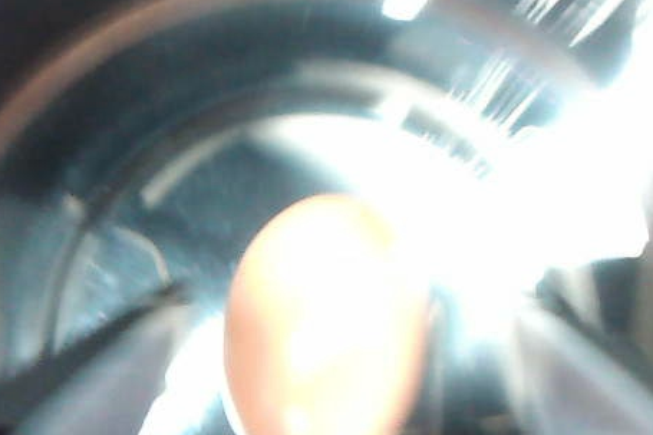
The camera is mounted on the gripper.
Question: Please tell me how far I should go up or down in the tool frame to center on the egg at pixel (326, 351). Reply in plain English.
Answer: A correction of 22 mm down.

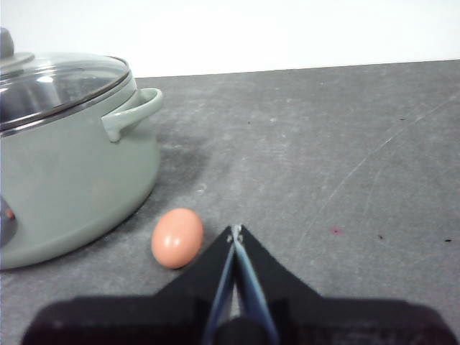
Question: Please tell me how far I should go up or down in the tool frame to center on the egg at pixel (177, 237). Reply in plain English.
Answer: A correction of 75 mm down.

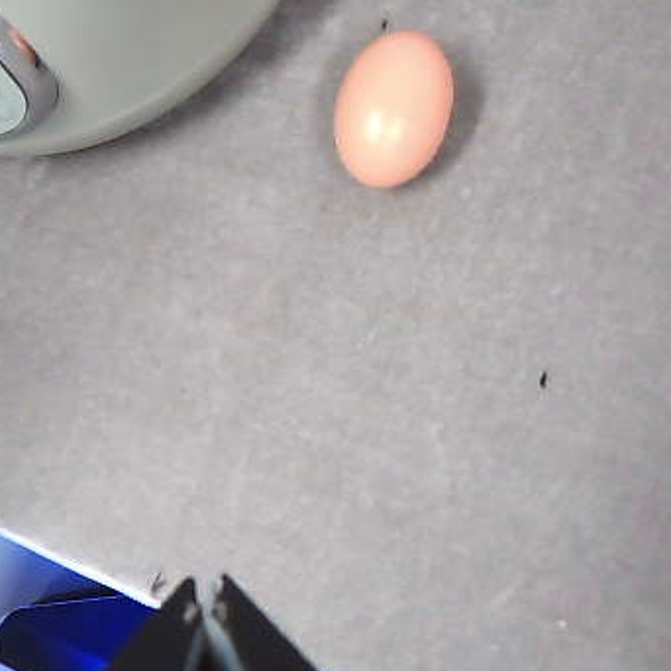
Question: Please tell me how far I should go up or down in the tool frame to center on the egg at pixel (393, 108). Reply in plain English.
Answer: A correction of 64 mm up.

